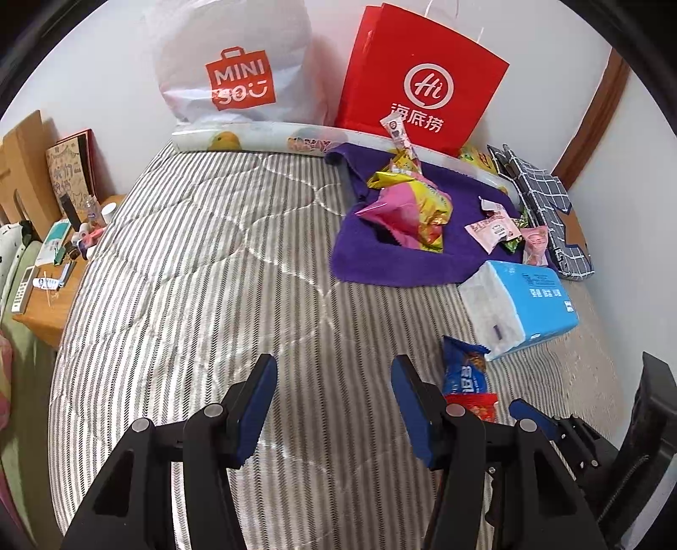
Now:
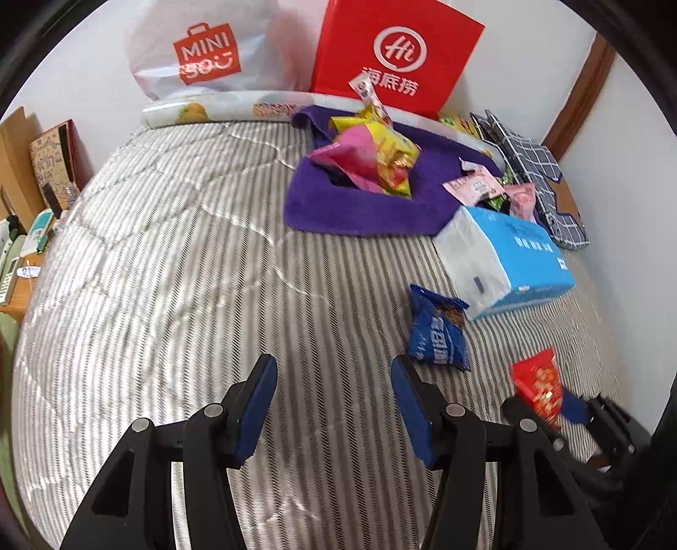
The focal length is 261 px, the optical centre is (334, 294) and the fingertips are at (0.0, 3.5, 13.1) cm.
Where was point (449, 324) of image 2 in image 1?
[475, 370]
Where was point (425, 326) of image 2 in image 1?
[456, 374]
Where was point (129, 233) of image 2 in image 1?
[176, 272]
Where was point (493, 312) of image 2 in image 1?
[507, 353]
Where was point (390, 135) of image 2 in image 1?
[430, 194]
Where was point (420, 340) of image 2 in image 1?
[452, 387]
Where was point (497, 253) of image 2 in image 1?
[515, 306]
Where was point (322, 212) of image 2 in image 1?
[367, 265]
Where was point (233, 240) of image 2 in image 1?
[285, 288]
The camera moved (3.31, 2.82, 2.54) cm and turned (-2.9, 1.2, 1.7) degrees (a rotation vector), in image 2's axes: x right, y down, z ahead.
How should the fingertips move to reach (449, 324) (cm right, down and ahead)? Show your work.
Same point in image 1: (475, 370)
Lens distortion: too large to triangulate
Estimated depth ~ 17.7 cm
Right of the camera ~ 8.4 cm
Down from the camera ~ 2.2 cm
From the fingertips = (right, down, depth) - fingertips = (8.4, 2.2, 17.7) - (0.0, 3.5, 13.1) = (8.4, -1.3, 4.6) cm
Between the fingers? no
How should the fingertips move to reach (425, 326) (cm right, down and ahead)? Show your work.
Same point in image 1: (456, 374)
Lens distortion: too large to triangulate
Estimated depth ~ 17.4 cm
Right of the camera ~ 6.3 cm
Down from the camera ~ 2.2 cm
From the fingertips = (right, down, depth) - fingertips = (6.3, 2.2, 17.4) - (0.0, 3.5, 13.1) = (6.3, -1.3, 4.3) cm
Between the fingers? no
